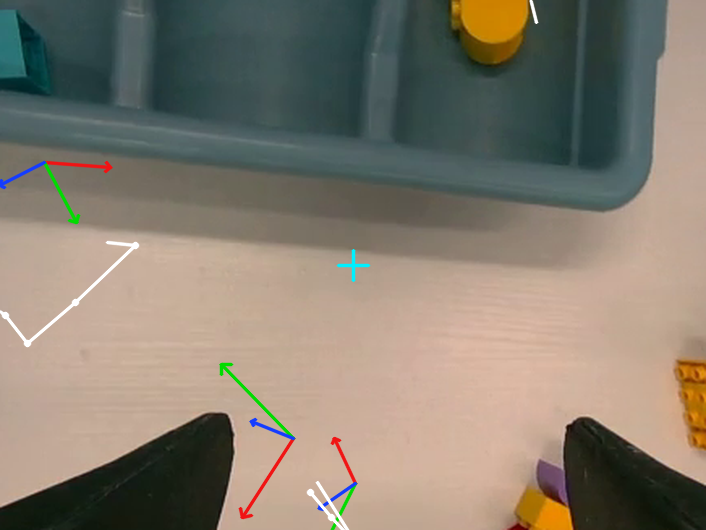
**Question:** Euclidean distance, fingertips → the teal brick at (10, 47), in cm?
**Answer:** 29.2cm

